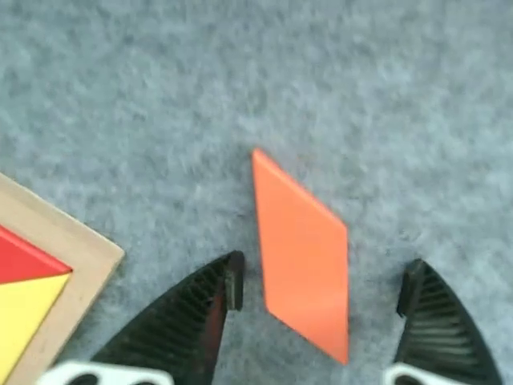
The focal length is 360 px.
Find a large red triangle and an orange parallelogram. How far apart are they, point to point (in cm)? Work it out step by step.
Large red triangle: pixel (24, 262), depth ≈ 10.8 cm
Orange parallelogram: pixel (303, 238), depth ≈ 10.4 cm
Offset across the image ≈ 8.3 cm
Depth offset = 10.8 - 10.4 = 0.4 cm
Straight-line distance = sqrt(offset across the image^2 + depth offset^2) = sqrt(8.3^2 + 0.4^2) = 8.3 cm
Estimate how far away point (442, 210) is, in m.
0.11
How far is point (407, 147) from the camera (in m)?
0.10
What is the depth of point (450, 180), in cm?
10.8
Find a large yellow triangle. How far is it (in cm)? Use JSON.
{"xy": [26, 300], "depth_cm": 11.2}
